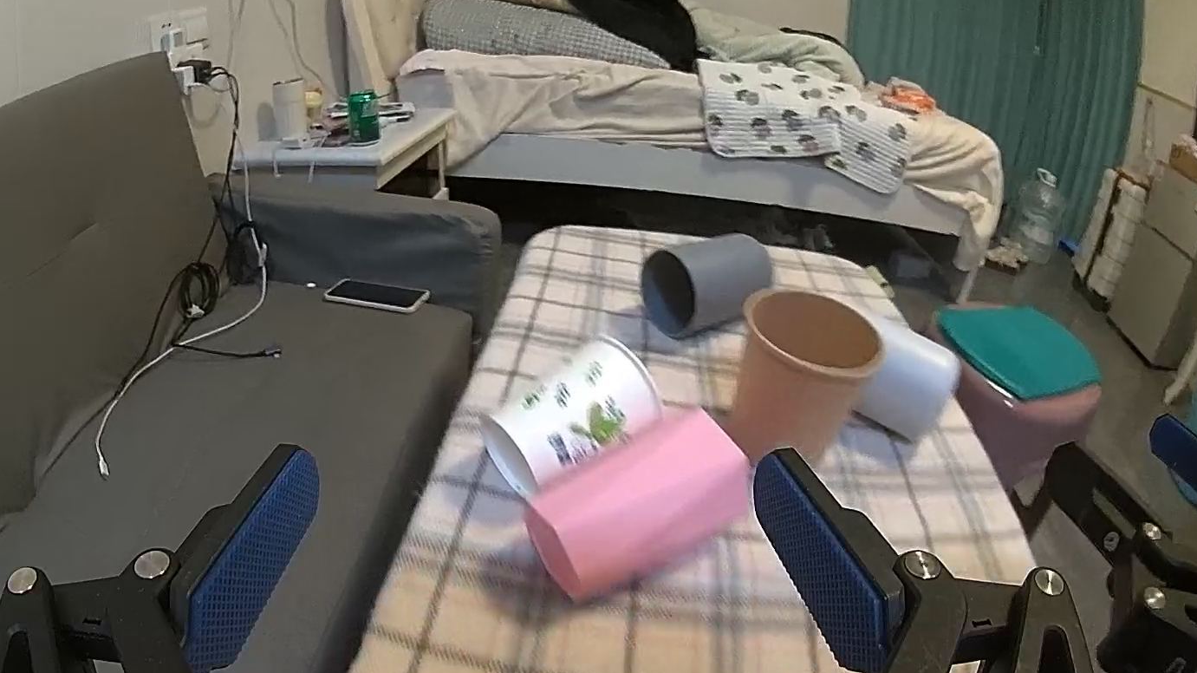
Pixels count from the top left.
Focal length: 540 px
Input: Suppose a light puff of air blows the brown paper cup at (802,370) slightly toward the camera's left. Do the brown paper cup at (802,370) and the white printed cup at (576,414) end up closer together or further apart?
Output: Closer together
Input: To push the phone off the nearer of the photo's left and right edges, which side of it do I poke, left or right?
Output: Right
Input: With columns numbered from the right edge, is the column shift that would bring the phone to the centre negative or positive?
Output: Negative
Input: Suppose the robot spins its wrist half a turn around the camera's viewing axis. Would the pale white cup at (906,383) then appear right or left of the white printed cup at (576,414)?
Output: Left
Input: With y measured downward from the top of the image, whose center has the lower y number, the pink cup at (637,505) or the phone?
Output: The phone
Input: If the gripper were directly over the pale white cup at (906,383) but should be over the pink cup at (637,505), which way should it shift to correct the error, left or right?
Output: Left
